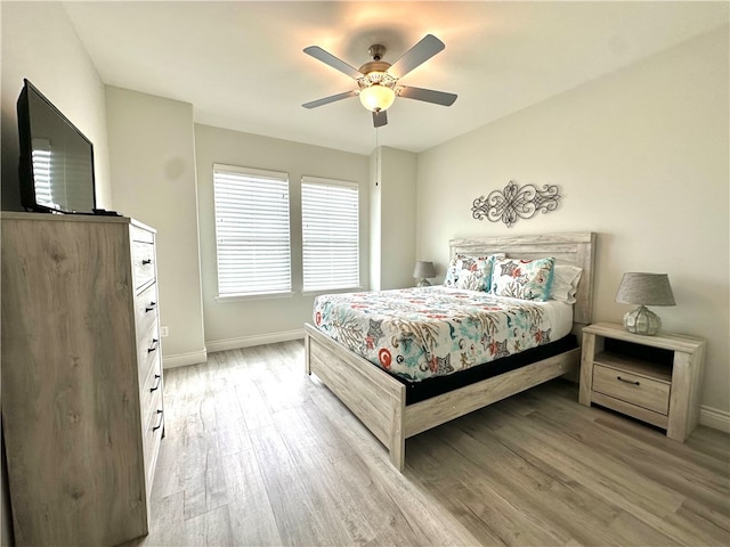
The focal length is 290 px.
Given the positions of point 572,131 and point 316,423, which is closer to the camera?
point 316,423

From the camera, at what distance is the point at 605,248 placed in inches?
99.0

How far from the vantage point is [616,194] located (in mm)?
2430

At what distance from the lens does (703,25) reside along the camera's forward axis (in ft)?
6.22

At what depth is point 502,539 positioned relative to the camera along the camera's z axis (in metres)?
1.24

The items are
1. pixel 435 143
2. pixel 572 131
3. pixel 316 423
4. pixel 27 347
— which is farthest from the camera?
pixel 435 143

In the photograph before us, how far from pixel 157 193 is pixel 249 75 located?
144 centimetres

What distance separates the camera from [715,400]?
202 centimetres

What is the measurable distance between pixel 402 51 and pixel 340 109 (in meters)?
1.03

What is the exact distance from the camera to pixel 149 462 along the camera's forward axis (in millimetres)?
1354

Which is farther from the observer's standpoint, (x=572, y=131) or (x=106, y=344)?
(x=572, y=131)

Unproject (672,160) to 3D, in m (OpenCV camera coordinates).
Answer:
(2.26, -0.83, 2.13)

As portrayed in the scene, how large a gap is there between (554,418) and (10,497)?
290 cm

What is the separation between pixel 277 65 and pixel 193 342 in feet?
9.09

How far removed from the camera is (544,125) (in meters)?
2.88

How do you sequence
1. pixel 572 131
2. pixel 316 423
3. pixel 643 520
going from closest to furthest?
pixel 643 520 → pixel 316 423 → pixel 572 131

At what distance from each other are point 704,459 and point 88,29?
15.4 feet

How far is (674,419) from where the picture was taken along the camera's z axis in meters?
1.88

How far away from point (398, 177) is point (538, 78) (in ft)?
6.91

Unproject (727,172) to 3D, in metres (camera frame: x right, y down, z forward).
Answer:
(2.39, -0.67, 1.92)

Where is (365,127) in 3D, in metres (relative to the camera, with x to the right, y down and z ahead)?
(0.01, -1.76, 3.49)

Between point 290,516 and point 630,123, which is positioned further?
point 630,123

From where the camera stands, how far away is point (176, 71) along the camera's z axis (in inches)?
93.7
